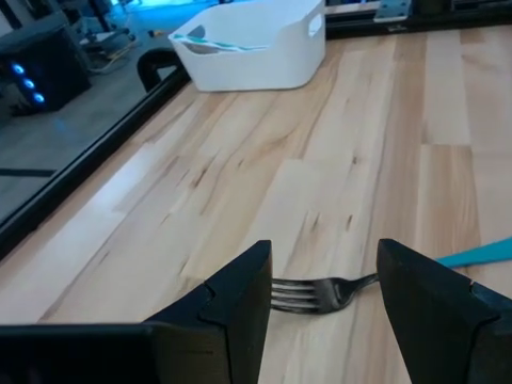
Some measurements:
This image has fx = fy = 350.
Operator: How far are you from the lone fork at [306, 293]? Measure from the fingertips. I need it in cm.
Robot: The lone fork at [306, 293] sits 13 centimeters from the gripper's fingertips.
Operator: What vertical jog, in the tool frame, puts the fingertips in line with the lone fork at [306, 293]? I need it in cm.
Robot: The up/down move of the end effector in its own frame that lines it up with the lone fork at [306, 293] is 9 centimeters down.
